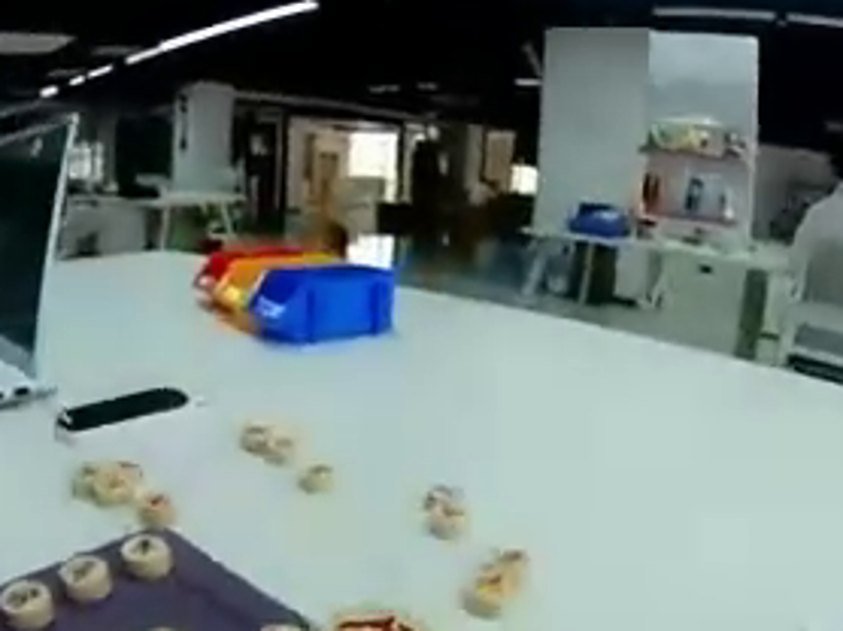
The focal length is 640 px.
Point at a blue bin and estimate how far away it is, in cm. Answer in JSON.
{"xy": [307, 304], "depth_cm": 76.1}
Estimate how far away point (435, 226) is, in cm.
537.7
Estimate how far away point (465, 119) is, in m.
5.317
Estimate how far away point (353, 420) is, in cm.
54.7
